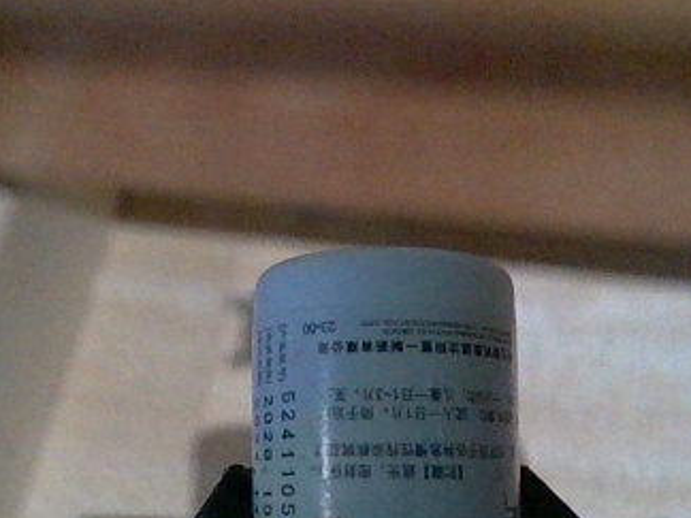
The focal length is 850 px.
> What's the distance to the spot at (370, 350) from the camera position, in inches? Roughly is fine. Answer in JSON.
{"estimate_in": 3}
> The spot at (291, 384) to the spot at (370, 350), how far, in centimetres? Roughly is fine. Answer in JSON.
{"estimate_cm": 1}
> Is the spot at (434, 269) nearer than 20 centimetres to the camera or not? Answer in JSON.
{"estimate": true}
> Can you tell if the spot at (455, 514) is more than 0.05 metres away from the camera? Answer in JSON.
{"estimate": true}
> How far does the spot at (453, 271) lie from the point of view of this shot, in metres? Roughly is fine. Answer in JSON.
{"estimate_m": 0.09}
